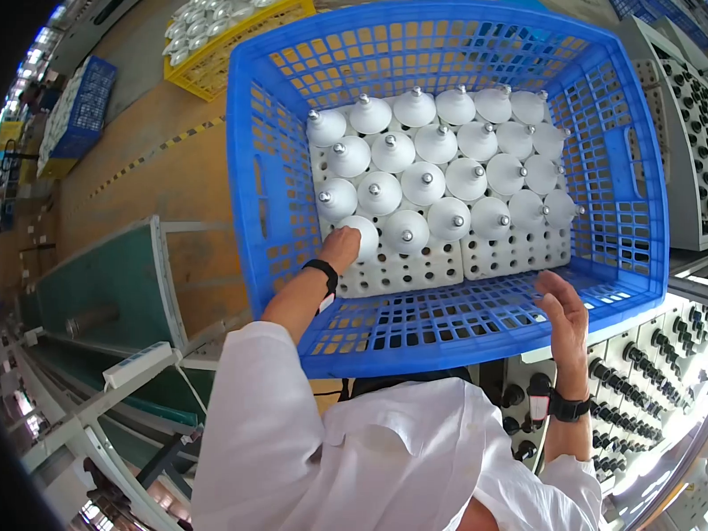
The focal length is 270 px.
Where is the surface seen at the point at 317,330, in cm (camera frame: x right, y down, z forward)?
(-8.3, 14.2, 59.1)

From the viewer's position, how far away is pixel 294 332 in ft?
1.179

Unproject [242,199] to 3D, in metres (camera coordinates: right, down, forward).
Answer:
(-0.178, -0.104, 0.398)

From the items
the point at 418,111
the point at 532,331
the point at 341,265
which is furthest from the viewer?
the point at 418,111

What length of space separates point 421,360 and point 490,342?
114mm

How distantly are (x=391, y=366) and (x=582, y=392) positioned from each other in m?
0.291

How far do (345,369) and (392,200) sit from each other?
45.3 centimetres

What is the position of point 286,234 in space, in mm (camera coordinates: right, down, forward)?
(-136, -61, 532)

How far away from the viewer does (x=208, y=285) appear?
1.514m

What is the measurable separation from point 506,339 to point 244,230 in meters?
0.445

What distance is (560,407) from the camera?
0.257 m

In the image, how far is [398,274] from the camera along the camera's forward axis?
2.458 ft

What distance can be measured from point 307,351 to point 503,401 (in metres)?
0.505

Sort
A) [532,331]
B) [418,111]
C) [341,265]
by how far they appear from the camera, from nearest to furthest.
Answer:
[532,331] < [341,265] < [418,111]

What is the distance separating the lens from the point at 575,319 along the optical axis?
10.18 inches

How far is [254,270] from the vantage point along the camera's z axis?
16.28 inches

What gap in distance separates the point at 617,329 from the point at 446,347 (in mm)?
549

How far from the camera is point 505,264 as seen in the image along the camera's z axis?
69.5 centimetres

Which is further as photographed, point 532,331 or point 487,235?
point 487,235

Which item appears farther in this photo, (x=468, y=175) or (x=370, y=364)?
(x=468, y=175)

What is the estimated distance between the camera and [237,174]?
388 mm

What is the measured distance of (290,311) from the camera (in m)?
0.373
